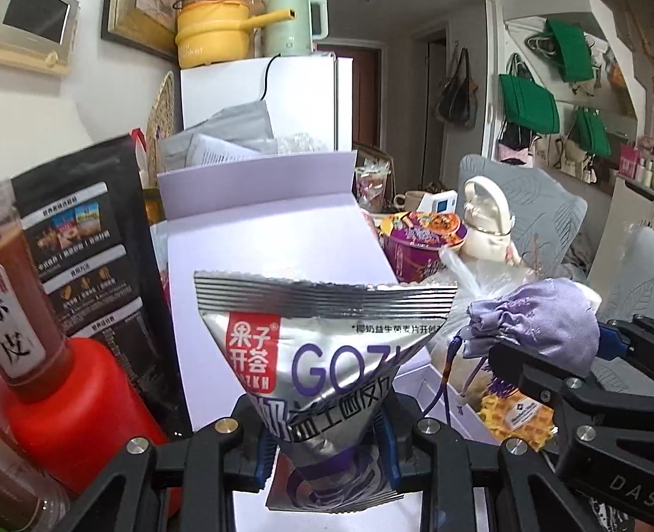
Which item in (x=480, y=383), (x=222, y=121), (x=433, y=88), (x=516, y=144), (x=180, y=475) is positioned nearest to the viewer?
(x=180, y=475)

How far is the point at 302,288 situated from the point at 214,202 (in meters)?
0.270

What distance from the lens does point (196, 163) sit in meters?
0.406

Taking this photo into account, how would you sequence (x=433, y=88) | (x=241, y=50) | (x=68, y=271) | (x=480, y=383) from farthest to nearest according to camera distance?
(x=433, y=88) → (x=241, y=50) → (x=480, y=383) → (x=68, y=271)

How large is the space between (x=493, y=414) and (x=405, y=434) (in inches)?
8.77

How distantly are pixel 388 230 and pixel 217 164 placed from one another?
0.259m

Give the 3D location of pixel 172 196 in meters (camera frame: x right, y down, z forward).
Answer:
(-0.162, -0.076, 0.281)

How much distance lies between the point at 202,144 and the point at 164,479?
44.1 centimetres

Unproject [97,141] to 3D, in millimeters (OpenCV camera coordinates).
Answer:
(-436, -252, 415)

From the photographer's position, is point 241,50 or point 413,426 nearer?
point 413,426

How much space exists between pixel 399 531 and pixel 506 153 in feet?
6.288

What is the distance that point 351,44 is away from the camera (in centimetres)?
290.4

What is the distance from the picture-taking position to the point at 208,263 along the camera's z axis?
276 mm

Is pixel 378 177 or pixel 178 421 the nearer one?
pixel 178 421

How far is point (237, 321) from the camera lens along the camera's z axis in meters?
0.073

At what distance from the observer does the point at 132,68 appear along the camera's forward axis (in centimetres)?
50.1

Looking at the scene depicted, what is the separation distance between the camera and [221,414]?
0.671ft

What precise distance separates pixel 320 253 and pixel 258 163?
11.7 centimetres

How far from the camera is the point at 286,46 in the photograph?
0.705 m

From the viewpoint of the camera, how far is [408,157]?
311.8 cm

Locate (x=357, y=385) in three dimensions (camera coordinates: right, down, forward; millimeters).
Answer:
(8, 30, 70)

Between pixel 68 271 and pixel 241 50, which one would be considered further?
pixel 241 50

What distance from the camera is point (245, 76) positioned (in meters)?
0.707
